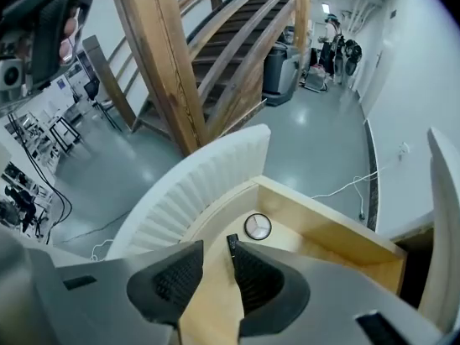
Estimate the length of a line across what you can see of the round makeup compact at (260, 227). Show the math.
Physical size ≈ 5.1 cm
Opposite edges: (243, 227), (271, 227)
Size in pixels = 271 − 243 = 28 px
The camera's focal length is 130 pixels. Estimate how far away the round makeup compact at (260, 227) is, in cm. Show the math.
Depth = focal length × physical size ÷ size in pixels = 130 × 5.1 ÷ 28 = 23.7 cm
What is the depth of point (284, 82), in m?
1.137
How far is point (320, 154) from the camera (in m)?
0.940
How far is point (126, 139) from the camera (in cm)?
137.8
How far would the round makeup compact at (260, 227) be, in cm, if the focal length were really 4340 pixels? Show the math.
Depth = focal length × physical size ÷ size in pixels = 4340 × 5.1 ÷ 28 = 790.5 cm
